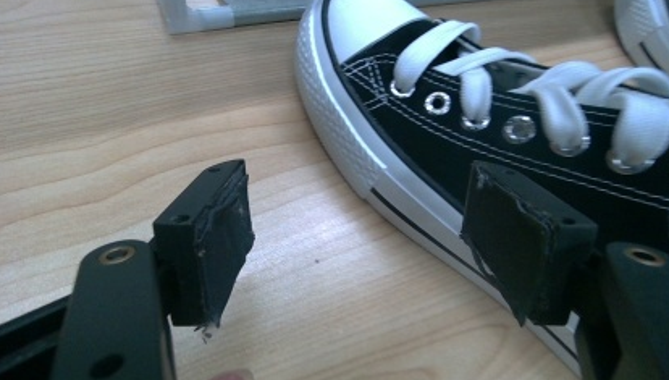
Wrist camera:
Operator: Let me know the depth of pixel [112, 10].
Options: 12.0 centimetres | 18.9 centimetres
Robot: 18.9 centimetres
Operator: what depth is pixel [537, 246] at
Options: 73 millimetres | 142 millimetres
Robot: 73 millimetres
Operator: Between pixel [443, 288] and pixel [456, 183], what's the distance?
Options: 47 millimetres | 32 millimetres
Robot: 47 millimetres
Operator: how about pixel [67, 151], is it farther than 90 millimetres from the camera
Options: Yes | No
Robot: Yes
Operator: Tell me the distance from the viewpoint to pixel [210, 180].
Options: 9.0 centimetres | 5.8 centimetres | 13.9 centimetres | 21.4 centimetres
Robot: 9.0 centimetres
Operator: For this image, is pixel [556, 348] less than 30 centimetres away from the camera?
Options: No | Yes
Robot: Yes
